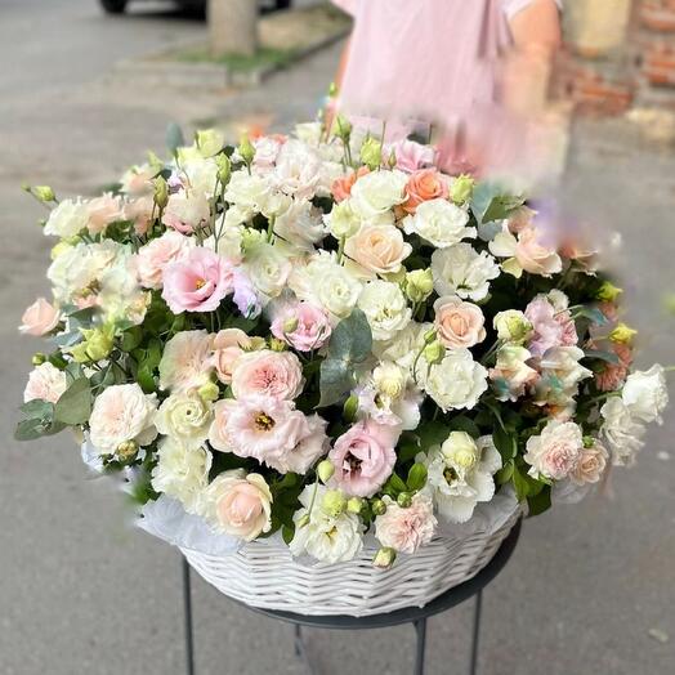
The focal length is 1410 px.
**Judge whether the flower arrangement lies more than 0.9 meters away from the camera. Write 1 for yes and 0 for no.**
1

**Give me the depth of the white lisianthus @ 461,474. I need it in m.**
1.41

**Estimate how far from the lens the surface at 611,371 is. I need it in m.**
1.55

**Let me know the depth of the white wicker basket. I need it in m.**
1.49

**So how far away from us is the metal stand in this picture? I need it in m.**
1.55

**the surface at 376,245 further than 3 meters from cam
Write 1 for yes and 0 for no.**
0

